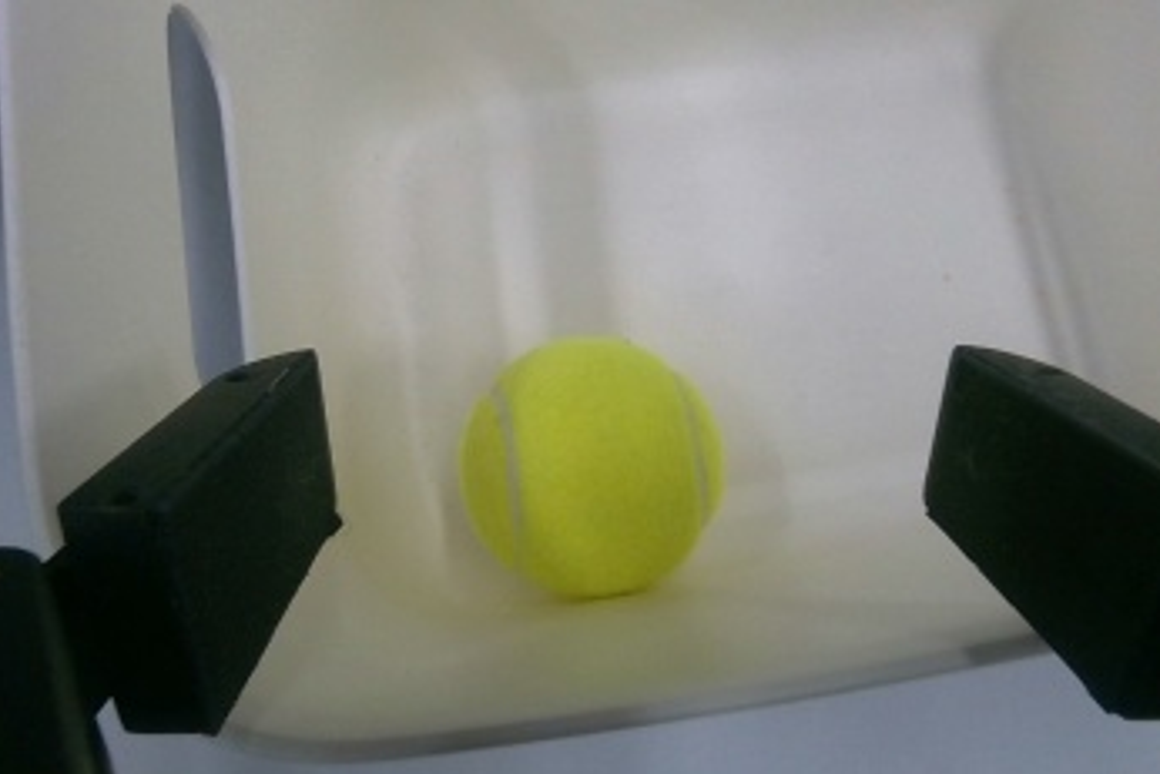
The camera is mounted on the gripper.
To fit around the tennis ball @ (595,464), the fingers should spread 6.3 cm.
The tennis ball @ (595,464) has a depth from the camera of 17.0 cm.
